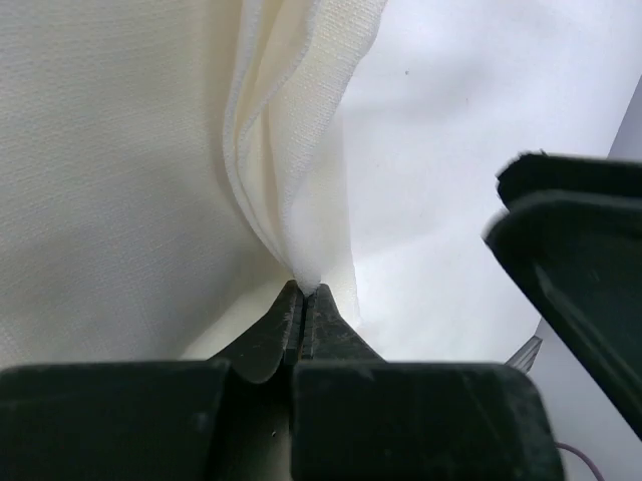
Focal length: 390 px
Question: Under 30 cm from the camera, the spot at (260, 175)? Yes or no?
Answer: yes

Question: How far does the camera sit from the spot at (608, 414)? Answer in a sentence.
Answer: The spot at (608, 414) lies at roughly 62.5 cm from the camera.

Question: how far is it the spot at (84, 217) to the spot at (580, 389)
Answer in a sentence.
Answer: In the real scene, the spot at (84, 217) and the spot at (580, 389) are separated by 78.1 cm, point to point.

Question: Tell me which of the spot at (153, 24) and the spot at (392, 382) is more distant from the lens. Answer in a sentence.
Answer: As for the spot at (153, 24) and the spot at (392, 382), the farther away is the spot at (153, 24).

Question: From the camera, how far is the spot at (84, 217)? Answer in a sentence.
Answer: In camera coordinates, the spot at (84, 217) has a depth of 10.2 cm.

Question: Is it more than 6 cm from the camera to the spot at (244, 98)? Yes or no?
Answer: yes

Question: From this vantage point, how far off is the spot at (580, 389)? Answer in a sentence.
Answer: The distance between the lens and the spot at (580, 389) is 65.4 cm.

